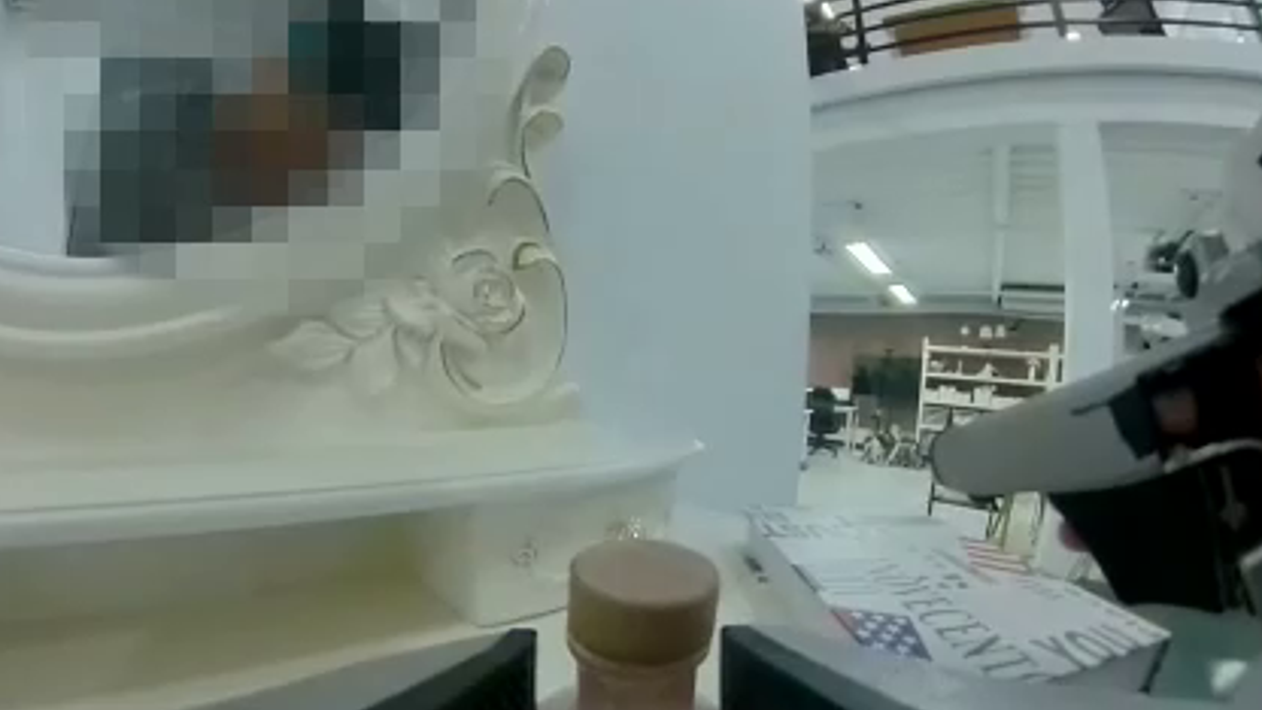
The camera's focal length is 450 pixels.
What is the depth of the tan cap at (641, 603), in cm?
10.4
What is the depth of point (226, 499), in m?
0.13
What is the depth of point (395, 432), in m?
0.29
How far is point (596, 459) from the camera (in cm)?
27.4
